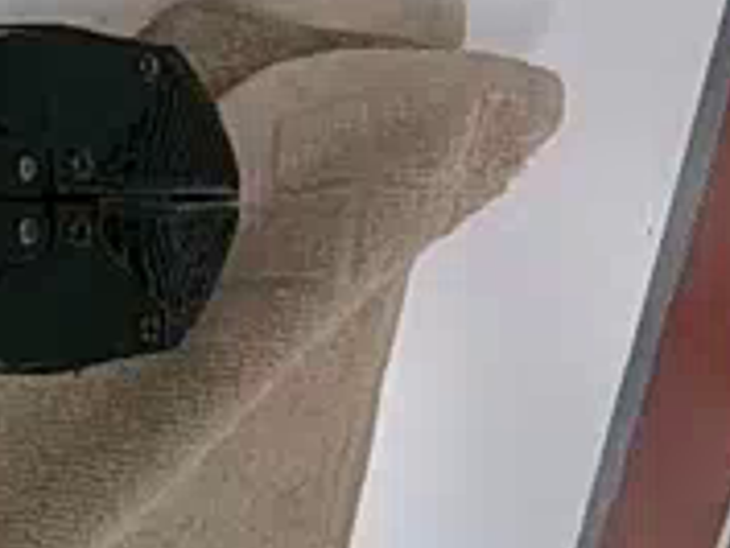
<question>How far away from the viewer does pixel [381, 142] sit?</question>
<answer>It's 27.9 cm away.</answer>
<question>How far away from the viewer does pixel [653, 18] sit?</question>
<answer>It's 35.3 cm away.</answer>
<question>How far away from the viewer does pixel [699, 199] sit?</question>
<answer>It's 203.3 cm away.</answer>
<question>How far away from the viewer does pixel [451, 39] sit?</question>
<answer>It's 30.2 cm away.</answer>
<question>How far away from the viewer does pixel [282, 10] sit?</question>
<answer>It's 26.4 cm away.</answer>
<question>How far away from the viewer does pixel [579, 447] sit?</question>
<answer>It's 45.1 cm away.</answer>
